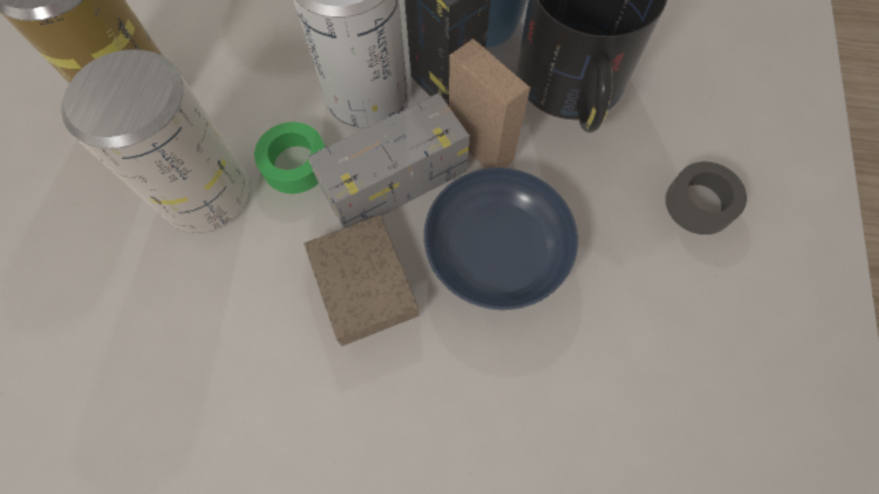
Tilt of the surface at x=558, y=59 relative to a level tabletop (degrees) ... 90 deg
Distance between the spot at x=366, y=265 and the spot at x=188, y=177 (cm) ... 12.2 cm
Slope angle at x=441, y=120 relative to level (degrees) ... 0 deg
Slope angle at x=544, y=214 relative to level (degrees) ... 37 deg
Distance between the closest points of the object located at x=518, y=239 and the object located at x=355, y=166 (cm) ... 1.3 cm
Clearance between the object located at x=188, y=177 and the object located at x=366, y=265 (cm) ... 6.2 cm
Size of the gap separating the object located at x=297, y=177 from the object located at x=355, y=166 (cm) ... 0.7 cm
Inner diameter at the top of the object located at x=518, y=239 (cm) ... 10.0 cm
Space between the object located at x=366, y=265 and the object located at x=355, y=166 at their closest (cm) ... 0.5 cm
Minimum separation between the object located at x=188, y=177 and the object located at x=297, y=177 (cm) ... 1.1 cm
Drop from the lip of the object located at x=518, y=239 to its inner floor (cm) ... 2.1 cm
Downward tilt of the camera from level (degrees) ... 68 deg
